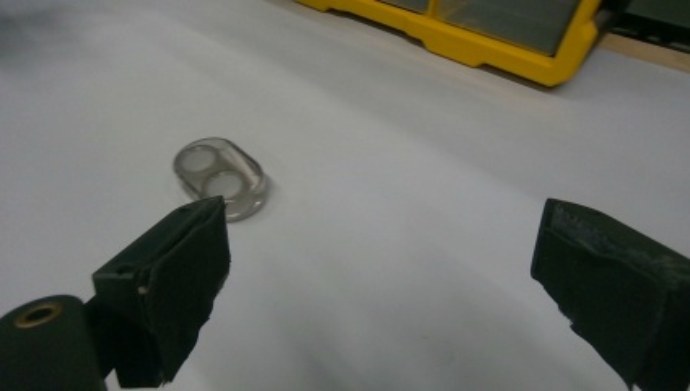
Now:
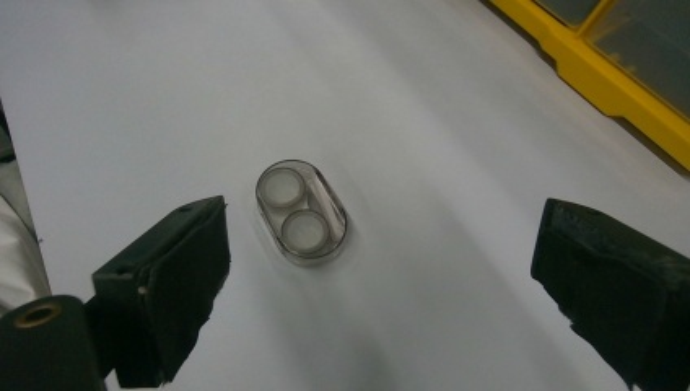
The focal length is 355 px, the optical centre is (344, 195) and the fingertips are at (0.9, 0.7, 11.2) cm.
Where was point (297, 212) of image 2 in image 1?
[215, 174]
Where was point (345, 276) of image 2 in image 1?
[273, 225]
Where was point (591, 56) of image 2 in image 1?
[446, 27]
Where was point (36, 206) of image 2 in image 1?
out of view
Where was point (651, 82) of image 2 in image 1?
[495, 32]
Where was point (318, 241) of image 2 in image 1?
[236, 192]
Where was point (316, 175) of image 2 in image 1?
[230, 146]
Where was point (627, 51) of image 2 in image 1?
[471, 18]
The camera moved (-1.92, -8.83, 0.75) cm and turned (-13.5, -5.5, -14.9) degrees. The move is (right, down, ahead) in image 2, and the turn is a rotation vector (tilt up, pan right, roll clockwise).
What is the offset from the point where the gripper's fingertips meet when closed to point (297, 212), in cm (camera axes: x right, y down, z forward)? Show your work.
Match in image 1: (215, 174)
Lens distortion: small
With the camera's turn undone = (215, 174) rotated by (13.5, 5.5, 14.9) degrees = (267, 60)
Disparity in y = 60 - 212 = -152 px
Pixels from centre = 60 - 195 = -135 px
Depth = (focal length × move down - pixels from centre × move ahead) / disparity = (355 × (-8.83) - (-135) × 0.75) / (-152) = (-3134.65 - (-101.25)) / (-152) = -3033.4 / (-152) = 20.0 cm
Right of the camera = (x - centre x) × depth / focal length = (297 - 344) × 20.0 / 355 = -2.6 cm
Down from the camera = (y - centre y) × depth / focal length = (212 - 195) × 20.0 / 355 = 1.0 cm
Offset = (right, down, depth) - fingertips = (-2.6, 1.0, 20.0) - (0.9, 0.7, 11.2) = (-3.5, 0.3, 8.8) cm
Between the fingers? no
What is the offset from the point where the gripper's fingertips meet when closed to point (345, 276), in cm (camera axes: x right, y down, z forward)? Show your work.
Match in image 1: (273, 225)
Lens distortion: small
With the camera's turn undone = (273, 225) rotated by (13.5, 5.5, 14.9) degrees = (313, 127)
Disparity in y = 127 - 276 = -149 px
Pixels from centre = 127 - 195 = -68 px
Depth = (focal length × move down - pixels from centre × move ahead) / disparity = (355 × (-8.83) - (-68) × 0.75) / (-149) = (-3134.65 - (-51)) / (-149) = -3083.65 / (-149) = 20.7 cm
Right of the camera = (x - centre x) × depth / focal length = (345 - 344) × 20.7 / 355 = 0.1 cm
Down from the camera = (y - centre y) × depth / focal length = (276 - 195) × 20.7 / 355 = 4.7 cm
Offset = (right, down, depth) - fingertips = (0.1, 4.7, 20.7) - (0.9, 0.7, 11.2) = (-0.8, 4.0, 9.5) cm
Between the fingers? no
